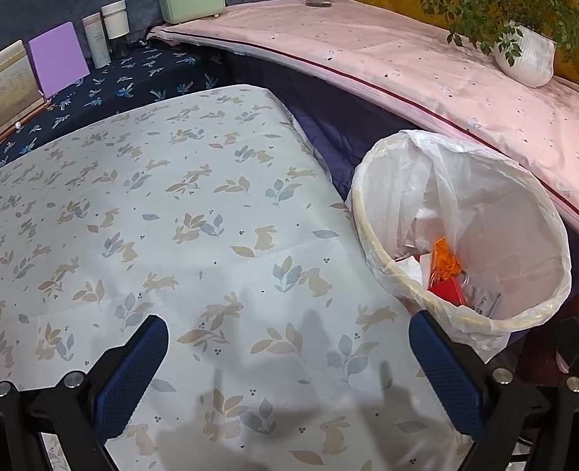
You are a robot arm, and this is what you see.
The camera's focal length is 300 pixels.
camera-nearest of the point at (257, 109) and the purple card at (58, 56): the point at (257, 109)
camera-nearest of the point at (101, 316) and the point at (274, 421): the point at (274, 421)
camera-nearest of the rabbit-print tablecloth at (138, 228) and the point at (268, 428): the point at (268, 428)
